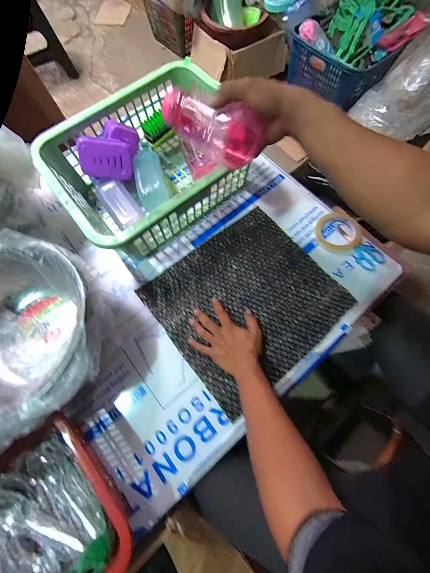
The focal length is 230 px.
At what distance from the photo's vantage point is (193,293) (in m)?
0.500

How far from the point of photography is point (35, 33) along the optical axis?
116.8 centimetres

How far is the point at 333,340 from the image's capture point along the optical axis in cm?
46.1

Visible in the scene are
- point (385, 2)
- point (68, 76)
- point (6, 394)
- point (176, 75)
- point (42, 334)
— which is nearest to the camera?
point (6, 394)

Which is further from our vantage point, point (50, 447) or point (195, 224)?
point (195, 224)

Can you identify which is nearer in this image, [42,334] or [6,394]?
[6,394]

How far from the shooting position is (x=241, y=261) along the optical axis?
523 mm

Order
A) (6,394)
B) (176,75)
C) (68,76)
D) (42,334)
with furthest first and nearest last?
(68,76) → (176,75) → (42,334) → (6,394)

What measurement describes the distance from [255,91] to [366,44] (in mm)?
1296

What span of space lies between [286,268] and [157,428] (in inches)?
16.20

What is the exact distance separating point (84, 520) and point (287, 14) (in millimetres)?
1803

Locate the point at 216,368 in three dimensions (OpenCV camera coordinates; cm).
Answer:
(0.3, 16.0, 44.6)

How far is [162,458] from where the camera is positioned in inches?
15.67

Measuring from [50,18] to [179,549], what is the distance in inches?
99.19

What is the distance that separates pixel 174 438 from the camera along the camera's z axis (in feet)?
1.340

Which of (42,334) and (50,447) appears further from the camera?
(42,334)

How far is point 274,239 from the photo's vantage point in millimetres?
539

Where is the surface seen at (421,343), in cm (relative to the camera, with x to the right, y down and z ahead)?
(41.6, 11.4, 46.1)

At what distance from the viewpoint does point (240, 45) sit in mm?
1110

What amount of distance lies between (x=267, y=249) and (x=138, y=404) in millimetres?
418

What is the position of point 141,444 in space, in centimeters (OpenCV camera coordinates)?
(-13.1, 28.1, 40.6)

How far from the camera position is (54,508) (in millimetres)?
360

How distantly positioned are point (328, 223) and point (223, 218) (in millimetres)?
250
